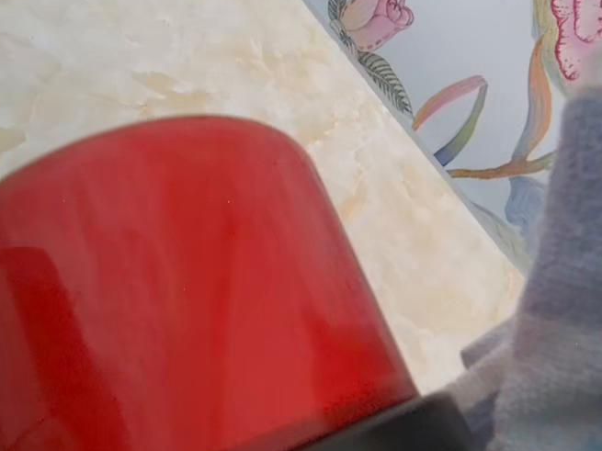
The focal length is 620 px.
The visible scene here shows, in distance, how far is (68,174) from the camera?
9.4 centimetres

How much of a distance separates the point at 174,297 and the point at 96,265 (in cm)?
1.2

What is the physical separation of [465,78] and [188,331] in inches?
19.71

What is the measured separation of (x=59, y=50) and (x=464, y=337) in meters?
0.299

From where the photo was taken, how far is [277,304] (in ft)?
0.304

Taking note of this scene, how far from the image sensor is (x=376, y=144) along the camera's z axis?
473 millimetres

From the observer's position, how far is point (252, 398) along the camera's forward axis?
8.4 centimetres

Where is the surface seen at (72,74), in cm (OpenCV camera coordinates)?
(-12.6, -7.6, 35.7)

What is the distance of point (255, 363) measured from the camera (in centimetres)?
8.7

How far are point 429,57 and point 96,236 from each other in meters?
0.505

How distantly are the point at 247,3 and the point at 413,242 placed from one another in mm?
204

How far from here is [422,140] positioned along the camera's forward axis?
590mm

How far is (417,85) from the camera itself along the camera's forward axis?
0.572m

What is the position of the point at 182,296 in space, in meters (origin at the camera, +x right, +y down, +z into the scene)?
(-0.017, 0.010, 0.089)

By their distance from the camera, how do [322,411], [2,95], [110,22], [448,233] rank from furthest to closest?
[448,233]
[110,22]
[2,95]
[322,411]

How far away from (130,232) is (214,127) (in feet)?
0.077

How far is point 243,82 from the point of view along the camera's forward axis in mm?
429

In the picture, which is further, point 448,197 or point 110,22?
point 448,197

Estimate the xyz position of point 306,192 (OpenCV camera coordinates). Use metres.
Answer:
(0.001, -0.005, 0.110)

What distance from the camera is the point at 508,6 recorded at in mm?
504

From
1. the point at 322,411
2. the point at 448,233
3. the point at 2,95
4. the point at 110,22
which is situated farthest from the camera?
the point at 448,233

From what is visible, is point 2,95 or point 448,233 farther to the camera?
point 448,233
